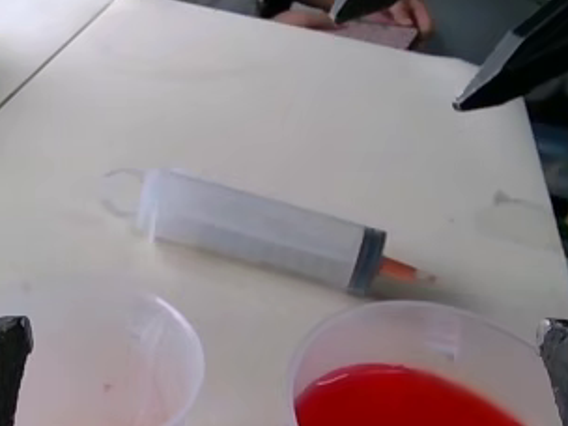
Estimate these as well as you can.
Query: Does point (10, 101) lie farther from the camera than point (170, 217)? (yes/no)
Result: Yes
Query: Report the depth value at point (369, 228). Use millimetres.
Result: 391
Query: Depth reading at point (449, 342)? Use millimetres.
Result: 237
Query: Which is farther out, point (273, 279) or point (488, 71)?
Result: point (273, 279)
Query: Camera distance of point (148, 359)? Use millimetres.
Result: 242
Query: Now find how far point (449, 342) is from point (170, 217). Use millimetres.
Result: 198
